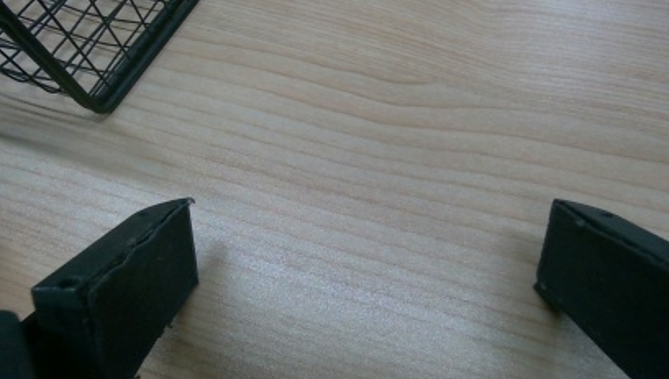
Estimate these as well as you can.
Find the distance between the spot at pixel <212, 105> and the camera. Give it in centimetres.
12.3 cm
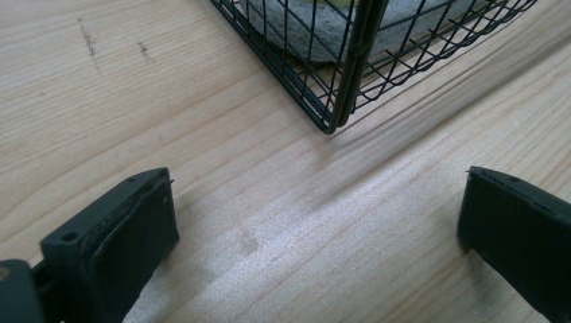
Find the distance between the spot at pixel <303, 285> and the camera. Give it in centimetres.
9.0 cm
